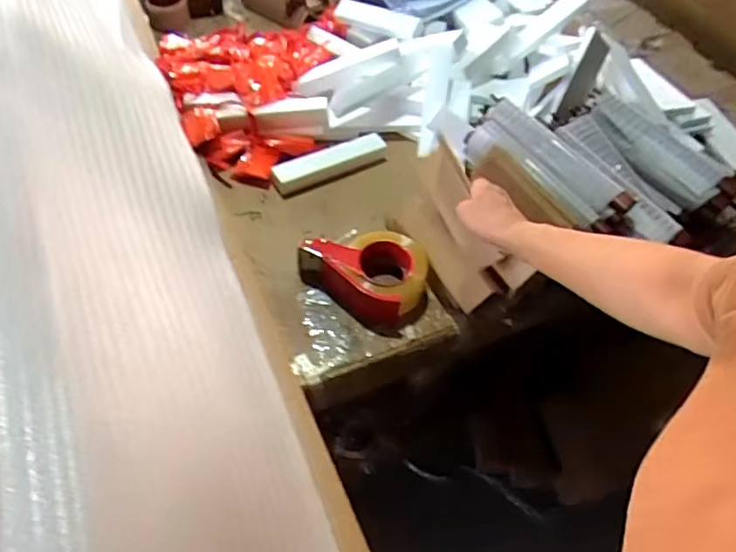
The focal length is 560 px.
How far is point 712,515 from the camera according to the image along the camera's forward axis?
254mm

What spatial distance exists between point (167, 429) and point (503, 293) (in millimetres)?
456

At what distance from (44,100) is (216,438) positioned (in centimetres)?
48.3

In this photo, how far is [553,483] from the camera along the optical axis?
4.061 ft

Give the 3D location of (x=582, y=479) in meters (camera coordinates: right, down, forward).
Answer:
(0.471, 0.447, 1.224)

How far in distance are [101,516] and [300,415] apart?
0.259m

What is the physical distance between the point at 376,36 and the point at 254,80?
0.862ft

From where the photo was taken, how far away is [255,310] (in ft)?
2.431

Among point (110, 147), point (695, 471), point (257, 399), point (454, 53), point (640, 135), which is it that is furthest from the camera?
point (454, 53)

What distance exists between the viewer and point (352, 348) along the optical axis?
746 millimetres

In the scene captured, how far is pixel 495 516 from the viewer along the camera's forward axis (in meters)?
1.244

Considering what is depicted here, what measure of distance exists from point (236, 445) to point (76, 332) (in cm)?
18.6

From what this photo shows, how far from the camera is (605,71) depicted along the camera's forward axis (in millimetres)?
1023

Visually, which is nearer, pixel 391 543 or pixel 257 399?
pixel 257 399

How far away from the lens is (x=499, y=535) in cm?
122.4

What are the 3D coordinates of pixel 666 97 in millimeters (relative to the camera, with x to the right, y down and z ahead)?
(595, -356, 1112)

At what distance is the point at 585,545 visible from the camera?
1184mm

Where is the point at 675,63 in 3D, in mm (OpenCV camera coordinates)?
(677, -468, 1230)

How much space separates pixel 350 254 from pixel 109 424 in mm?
388

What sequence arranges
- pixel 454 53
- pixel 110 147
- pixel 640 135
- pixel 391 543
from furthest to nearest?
pixel 391 543 > pixel 454 53 > pixel 640 135 > pixel 110 147

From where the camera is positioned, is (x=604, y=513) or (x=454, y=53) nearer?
(x=454, y=53)

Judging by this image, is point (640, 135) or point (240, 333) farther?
point (640, 135)

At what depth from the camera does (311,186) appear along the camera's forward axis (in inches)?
35.64
